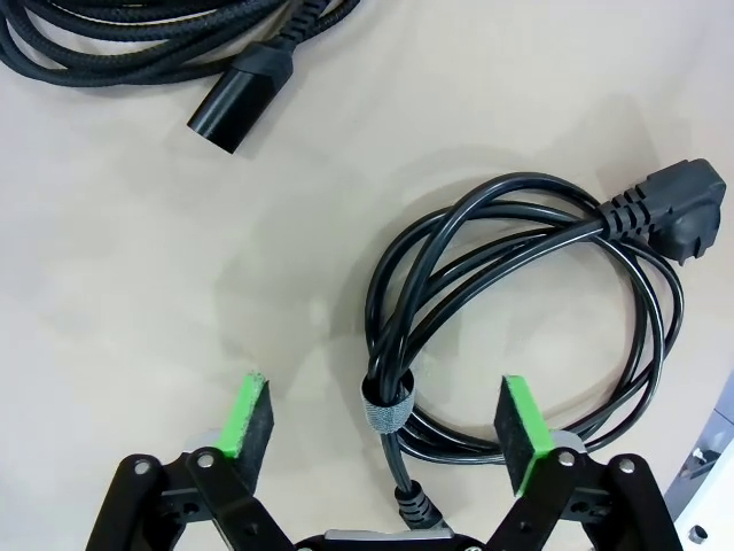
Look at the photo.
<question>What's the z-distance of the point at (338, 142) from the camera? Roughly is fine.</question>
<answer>Relative to the camera, the point at (338, 142) sits at a depth of 12 cm.</answer>
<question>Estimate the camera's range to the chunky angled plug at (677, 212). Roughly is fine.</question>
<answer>The chunky angled plug at (677, 212) lies at roughly 12 cm from the camera.</answer>
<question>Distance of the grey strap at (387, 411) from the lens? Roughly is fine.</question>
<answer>In this image, the depth of the grey strap at (387, 411) is roughly 14 cm.</answer>
